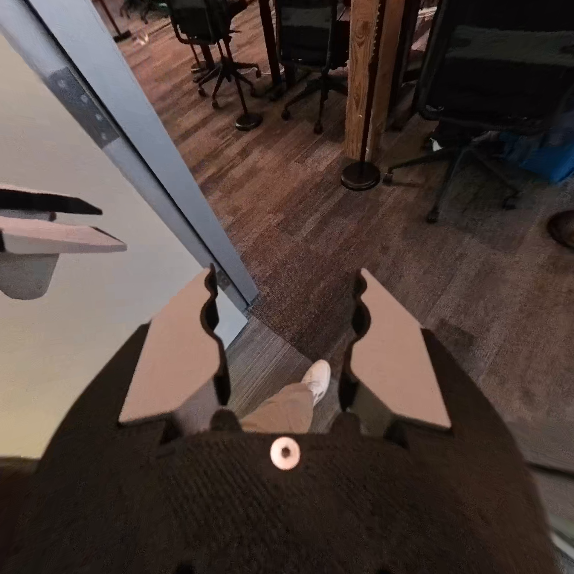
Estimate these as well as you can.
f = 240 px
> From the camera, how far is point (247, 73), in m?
2.649 m, roughly.
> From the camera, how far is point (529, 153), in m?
Its depth is about 1.224 m.
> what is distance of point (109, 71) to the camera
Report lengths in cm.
44.1 cm.
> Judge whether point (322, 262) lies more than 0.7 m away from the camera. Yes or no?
Yes
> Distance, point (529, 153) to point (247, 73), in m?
About 2.752 m apart.
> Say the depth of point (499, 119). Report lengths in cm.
Approximately 96.2 cm.
